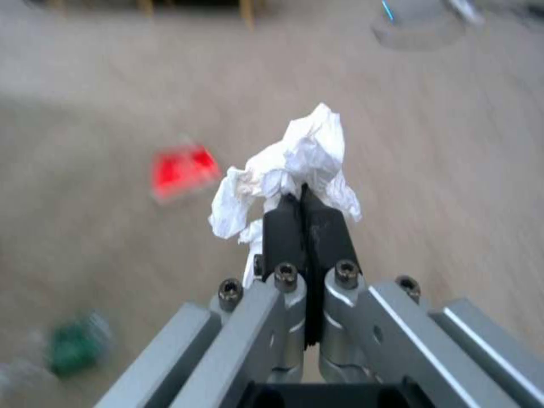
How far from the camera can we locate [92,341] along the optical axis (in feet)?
1.34

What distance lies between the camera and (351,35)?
49.12 inches

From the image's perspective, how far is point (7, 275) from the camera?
55.3cm

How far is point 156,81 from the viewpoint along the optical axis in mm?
1094

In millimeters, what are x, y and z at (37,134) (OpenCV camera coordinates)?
(-773, -174, 901)

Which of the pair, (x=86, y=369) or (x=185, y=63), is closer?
(x=86, y=369)

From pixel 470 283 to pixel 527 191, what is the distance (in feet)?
0.88

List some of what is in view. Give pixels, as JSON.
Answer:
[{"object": "white crumpled tissue", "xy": [300, 164]}]

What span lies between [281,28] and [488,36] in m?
0.89

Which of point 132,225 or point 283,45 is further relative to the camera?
point 283,45

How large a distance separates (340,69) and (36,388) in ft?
3.44

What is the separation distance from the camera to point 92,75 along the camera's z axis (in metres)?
1.19

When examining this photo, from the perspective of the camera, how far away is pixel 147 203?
653 millimetres

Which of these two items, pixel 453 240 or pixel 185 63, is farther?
pixel 185 63

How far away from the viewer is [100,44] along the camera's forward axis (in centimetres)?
144.3

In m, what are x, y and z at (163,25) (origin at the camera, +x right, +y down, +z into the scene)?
(-0.631, -0.775, 1.581)

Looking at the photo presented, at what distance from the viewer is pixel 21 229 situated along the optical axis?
0.63 m

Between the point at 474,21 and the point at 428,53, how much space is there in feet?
1.26
